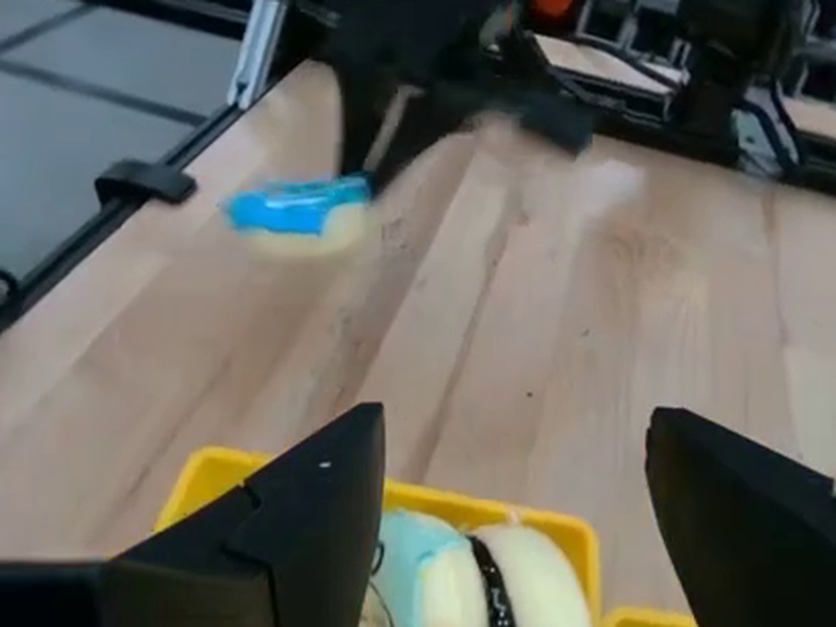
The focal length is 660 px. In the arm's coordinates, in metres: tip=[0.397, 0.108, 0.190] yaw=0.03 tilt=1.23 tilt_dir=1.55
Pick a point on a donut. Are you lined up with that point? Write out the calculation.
Donut: at (295, 212)
Going straight down, the gripper lands: below the image
Offset right in the image: about -0.079 m
Offset up in the image: about 0.230 m
Image right, in the arm's axes = (cos(yaw), sin(yaw)) = (cos(0.03), sin(0.03)) = (1.000, 0.030)
Image up, in the arm's axes = (-sin(yaw), cos(yaw)) = (-0.030, 1.000)
Move = offset right * image right + offset up * image up = -0.079 * (1.000, 0.030) + 0.230 * (-0.030, 1.000) = (-0.086, 0.228) m
Goal = tip + move = (0.397, 0.108) + (-0.086, 0.228) = (0.311, 0.336) m
Distance to move = sqrt((-0.086)^2 + 0.228^2) = 0.244 m
Lined up (within 0.02 m)? 0.244 >= 0.02, so no
